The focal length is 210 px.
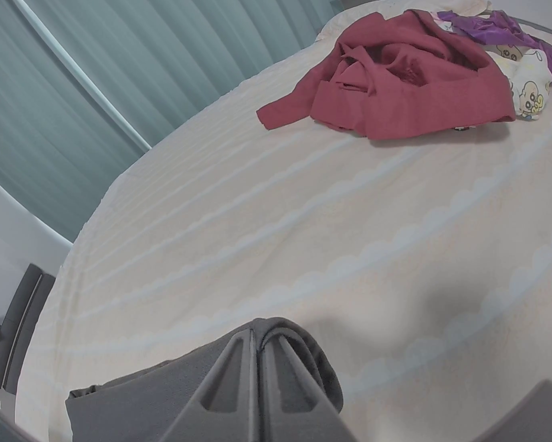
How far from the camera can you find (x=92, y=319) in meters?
0.267

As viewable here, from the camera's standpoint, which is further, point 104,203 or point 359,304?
point 104,203

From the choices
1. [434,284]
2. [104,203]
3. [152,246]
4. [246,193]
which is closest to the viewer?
[434,284]

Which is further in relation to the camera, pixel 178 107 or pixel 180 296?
pixel 178 107

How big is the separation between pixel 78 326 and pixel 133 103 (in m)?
1.416

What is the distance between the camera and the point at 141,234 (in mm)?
369

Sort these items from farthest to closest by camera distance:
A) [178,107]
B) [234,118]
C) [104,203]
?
[178,107] > [104,203] > [234,118]

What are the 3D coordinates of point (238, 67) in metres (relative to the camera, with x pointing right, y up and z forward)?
(-0.216, 0.987, 1.137)

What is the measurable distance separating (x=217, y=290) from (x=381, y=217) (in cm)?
16.6

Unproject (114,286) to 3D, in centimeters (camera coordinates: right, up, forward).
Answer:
(-28.8, -11.8, 29.6)

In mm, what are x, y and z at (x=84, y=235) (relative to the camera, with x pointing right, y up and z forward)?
(-860, -61, 703)

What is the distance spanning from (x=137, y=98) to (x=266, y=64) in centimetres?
88.7

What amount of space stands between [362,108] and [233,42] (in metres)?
1.313

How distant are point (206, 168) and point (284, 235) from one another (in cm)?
28.2

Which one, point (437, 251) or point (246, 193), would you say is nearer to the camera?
point (437, 251)

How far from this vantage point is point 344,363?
115mm

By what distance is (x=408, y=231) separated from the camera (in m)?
0.149

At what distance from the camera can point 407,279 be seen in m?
0.129

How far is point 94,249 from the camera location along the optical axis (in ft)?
1.591

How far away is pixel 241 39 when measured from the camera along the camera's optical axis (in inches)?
40.31

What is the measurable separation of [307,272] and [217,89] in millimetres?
1431

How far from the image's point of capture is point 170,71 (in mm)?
1038

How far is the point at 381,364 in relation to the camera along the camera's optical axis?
105mm
